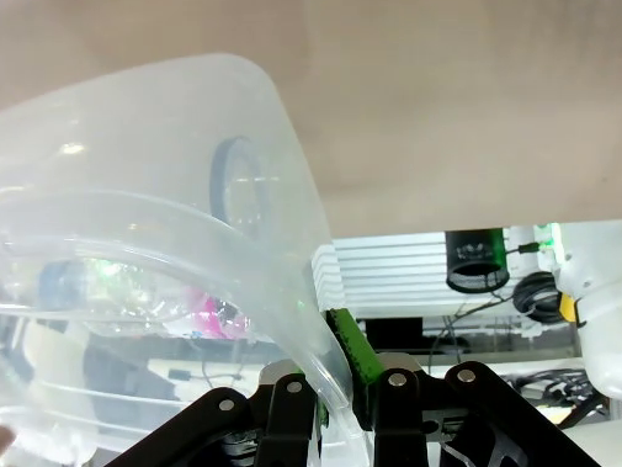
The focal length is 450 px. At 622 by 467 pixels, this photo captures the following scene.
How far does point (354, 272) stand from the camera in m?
0.734

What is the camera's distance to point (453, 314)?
2.675 ft

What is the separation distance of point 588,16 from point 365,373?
21.8cm

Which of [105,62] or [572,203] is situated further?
[572,203]

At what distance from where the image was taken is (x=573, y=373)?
0.755 m

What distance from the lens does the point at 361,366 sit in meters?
0.126

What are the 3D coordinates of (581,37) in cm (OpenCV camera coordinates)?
(15.2, -11.0, 20.2)

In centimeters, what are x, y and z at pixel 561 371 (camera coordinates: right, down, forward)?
(48.8, 27.1, 75.3)

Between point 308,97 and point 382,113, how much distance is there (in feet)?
0.157

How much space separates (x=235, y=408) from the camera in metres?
0.110

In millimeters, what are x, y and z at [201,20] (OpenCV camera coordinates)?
(-63, -121, 230)

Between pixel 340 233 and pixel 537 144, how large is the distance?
0.184 m

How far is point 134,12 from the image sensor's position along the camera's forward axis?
0.227 meters

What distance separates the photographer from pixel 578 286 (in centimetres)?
43.8

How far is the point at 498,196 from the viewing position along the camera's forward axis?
0.326 metres

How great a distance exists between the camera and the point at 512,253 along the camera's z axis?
600mm

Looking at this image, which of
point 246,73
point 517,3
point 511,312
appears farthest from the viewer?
point 511,312

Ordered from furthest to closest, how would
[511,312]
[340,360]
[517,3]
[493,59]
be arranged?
[511,312], [493,59], [517,3], [340,360]

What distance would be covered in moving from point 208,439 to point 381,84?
8.64 inches

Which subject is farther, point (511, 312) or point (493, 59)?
point (511, 312)

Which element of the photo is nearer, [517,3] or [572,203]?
[517,3]

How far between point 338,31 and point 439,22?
0.182 feet

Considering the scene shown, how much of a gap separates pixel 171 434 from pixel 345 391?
0.167ft
